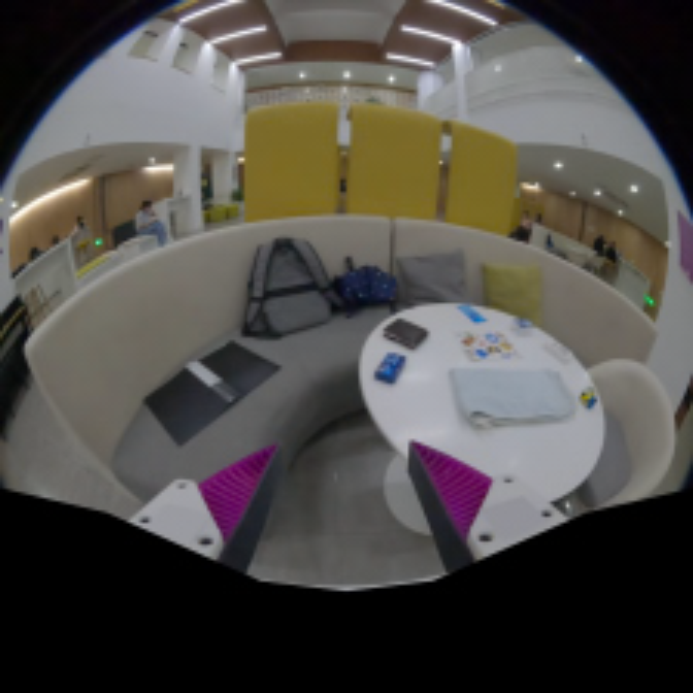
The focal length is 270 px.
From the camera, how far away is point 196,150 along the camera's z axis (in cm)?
463.4

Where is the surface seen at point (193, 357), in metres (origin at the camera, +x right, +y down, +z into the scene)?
(-0.667, 0.051, 1.044)

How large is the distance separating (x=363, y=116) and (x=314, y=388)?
4.899 feet

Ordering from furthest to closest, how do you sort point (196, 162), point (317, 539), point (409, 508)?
point (196, 162) > point (409, 508) > point (317, 539)

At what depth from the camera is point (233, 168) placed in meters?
5.924

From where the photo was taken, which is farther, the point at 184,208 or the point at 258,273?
the point at 184,208

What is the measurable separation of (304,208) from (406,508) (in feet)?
5.371

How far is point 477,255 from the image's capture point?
1.464 meters

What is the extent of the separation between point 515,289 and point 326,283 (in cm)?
110.5

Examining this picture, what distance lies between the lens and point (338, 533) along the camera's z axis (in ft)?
2.896

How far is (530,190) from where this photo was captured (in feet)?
19.344

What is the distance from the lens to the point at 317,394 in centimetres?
104.0

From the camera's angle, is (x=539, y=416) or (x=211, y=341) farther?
(x=211, y=341)

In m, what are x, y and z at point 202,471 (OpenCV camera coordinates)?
(-0.401, 0.352, 0.615)

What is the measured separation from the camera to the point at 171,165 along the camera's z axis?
494.6 cm

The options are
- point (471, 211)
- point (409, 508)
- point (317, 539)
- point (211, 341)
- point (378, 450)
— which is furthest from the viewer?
point (471, 211)

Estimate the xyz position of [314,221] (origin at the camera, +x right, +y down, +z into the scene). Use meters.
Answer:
(-0.174, -0.659, 1.325)

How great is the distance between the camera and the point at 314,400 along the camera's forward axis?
3.414 ft

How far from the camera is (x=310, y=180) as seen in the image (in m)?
1.344

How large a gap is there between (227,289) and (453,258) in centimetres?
124.4

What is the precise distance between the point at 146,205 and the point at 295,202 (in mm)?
4994

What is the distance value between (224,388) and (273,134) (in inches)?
54.00

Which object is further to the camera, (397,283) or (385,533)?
(397,283)
